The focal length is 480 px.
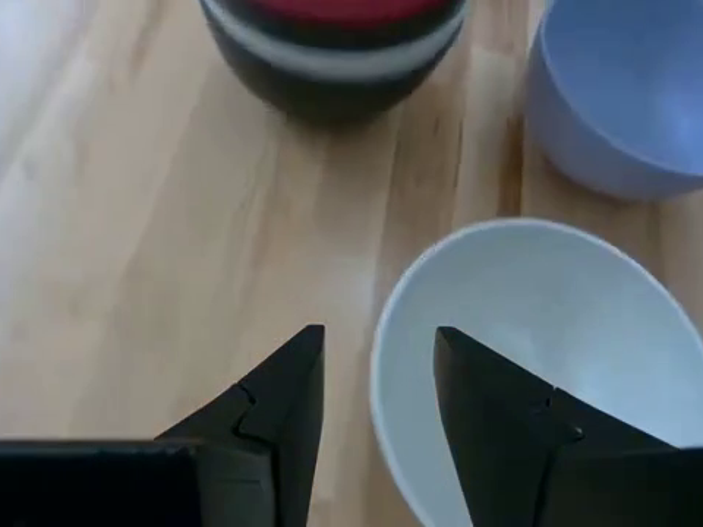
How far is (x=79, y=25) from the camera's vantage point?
31.6 cm

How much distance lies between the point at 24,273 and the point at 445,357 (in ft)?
0.81

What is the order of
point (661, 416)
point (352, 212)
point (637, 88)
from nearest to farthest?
point (661, 416), point (352, 212), point (637, 88)

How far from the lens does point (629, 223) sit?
321 mm

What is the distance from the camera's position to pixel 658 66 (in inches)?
12.70

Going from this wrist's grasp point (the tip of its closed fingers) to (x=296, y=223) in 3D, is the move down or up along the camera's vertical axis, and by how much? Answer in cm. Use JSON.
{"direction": "up", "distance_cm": 4.4}

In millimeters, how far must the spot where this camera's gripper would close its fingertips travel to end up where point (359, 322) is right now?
157

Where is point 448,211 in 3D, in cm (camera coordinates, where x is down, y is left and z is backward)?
(-3.3, -6.2, -30.3)

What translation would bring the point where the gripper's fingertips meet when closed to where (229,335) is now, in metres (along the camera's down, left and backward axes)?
(0.019, 0.074, -0.142)

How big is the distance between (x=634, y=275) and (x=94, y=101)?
0.33 m

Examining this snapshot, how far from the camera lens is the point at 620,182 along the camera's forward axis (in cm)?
26.8

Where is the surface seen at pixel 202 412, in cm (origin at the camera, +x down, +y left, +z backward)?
(2.1, 2.1, -6.7)

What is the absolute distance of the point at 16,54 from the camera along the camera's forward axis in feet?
0.98

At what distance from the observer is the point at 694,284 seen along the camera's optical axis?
12.18 inches

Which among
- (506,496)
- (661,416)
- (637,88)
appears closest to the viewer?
(506,496)

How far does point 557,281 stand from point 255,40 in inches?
7.65

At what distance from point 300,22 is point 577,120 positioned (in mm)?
153

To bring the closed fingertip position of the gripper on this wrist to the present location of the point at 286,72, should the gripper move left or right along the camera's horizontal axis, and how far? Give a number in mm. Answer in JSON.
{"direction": "left", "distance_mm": 41}

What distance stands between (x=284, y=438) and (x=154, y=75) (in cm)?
30.9

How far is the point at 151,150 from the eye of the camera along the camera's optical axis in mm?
288

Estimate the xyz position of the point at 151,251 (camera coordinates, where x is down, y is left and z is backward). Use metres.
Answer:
(-0.007, 0.112, -0.263)

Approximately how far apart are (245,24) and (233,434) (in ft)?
0.71

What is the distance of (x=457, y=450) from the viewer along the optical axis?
90 mm

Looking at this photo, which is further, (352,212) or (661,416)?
(352,212)

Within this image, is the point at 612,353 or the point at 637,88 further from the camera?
the point at 637,88

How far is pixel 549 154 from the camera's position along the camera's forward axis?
294mm

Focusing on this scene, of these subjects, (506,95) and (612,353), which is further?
(506,95)
